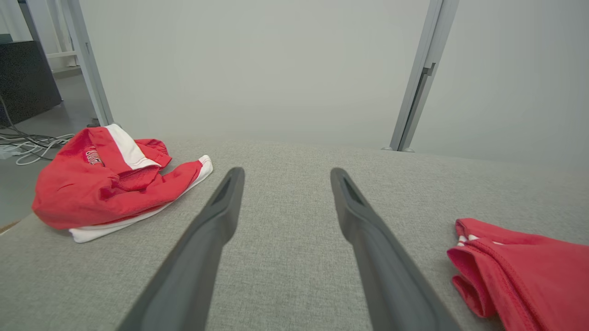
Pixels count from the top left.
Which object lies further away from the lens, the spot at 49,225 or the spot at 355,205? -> spot at 49,225
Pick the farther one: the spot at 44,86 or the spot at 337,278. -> spot at 44,86
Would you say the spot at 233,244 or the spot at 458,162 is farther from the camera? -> spot at 458,162
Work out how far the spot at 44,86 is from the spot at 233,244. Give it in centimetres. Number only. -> 215.9
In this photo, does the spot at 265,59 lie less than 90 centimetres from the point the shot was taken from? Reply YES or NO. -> YES
